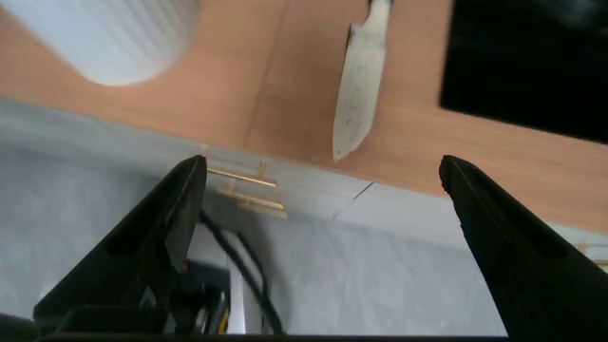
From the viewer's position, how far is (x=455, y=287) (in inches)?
41.32

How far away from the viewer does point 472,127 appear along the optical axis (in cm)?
36.2

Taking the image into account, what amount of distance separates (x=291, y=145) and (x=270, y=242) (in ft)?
2.60

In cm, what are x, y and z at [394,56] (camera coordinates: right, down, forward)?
(11.2, -13.7, 37.7)

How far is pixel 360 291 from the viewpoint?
105.9 cm

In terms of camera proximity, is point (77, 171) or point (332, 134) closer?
point (332, 134)

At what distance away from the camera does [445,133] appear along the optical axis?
0.36 meters

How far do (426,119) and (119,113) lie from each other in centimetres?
35.0

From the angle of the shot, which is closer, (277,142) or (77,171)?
(277,142)

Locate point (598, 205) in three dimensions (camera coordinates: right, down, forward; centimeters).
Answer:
(33.3, 4.1, 34.6)

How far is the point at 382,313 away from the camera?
1.05 m

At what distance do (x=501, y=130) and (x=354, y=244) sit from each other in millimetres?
777

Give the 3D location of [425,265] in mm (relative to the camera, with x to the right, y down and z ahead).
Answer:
(421, 331, 1062)

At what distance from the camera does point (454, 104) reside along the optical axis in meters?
0.37

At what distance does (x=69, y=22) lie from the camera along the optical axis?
0.792ft

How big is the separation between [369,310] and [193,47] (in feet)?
3.26

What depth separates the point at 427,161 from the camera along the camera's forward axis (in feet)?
1.16

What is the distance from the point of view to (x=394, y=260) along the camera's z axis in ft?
3.50

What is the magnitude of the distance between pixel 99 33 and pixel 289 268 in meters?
0.94

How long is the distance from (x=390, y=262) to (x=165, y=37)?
98.3 cm

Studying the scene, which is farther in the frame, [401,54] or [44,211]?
[44,211]
